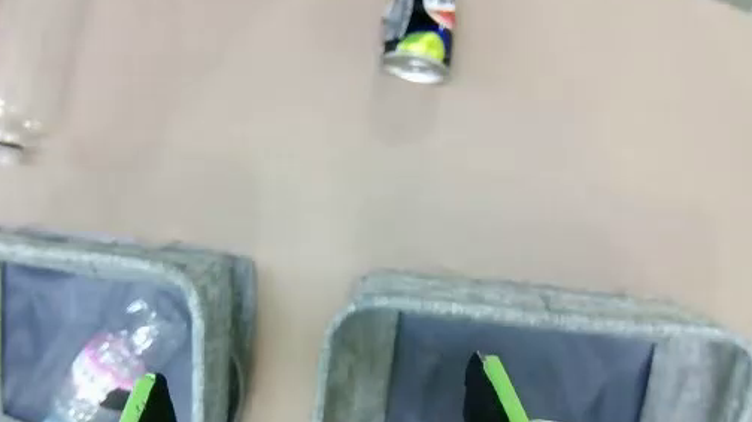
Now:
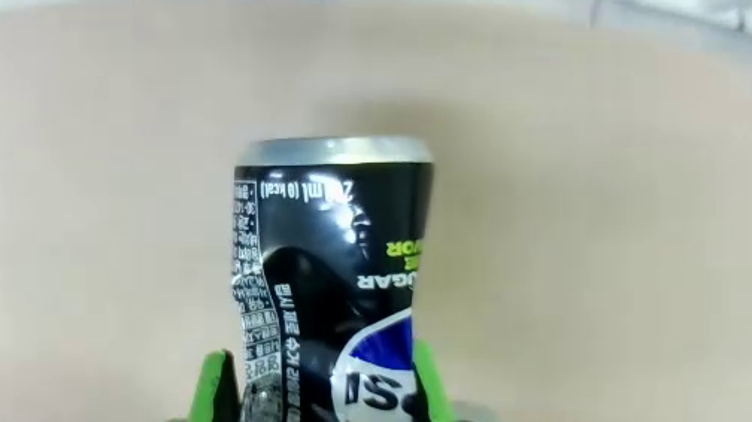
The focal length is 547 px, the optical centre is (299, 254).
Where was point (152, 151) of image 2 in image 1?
[282, 0]
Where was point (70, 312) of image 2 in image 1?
[200, 102]
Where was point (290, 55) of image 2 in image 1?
out of view
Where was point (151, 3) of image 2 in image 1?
out of view
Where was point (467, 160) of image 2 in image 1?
[467, 10]
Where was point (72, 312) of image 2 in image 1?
[202, 102]
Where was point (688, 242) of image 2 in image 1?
[608, 66]
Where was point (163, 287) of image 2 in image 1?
[275, 80]
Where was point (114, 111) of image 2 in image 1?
out of view
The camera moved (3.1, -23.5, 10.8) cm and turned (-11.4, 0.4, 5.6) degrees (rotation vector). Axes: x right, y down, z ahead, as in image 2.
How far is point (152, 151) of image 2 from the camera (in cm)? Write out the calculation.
In image 1: (282, 0)
Lens distortion: too large to triangulate
Depth by eye ≈ 26.2 cm
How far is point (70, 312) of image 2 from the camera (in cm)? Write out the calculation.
In image 1: (200, 102)
Lens distortion: too large to triangulate
Depth by eye ≈ 29.6 cm
